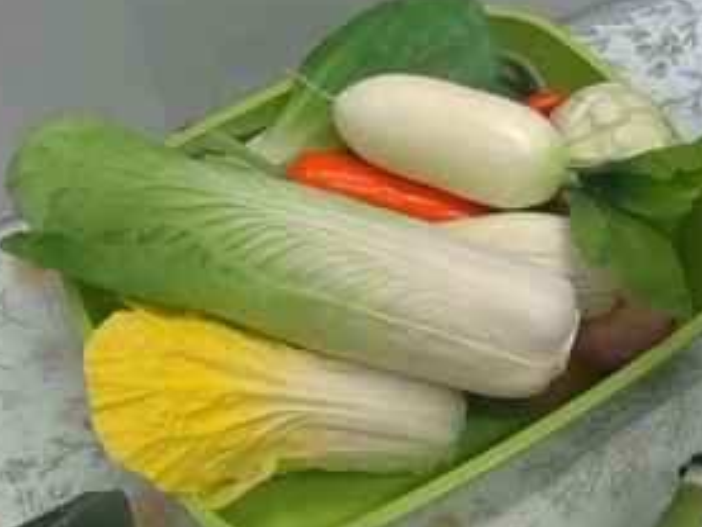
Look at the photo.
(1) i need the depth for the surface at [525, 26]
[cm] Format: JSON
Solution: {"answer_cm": 66.4}
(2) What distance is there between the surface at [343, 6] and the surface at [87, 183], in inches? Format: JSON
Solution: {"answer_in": 10.2}
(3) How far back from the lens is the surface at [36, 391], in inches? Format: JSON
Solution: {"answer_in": 24.6}
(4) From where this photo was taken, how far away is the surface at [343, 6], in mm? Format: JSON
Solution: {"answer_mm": 701}
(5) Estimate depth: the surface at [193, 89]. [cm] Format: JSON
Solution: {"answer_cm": 70.5}
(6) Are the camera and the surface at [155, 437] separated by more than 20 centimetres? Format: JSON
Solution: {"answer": true}
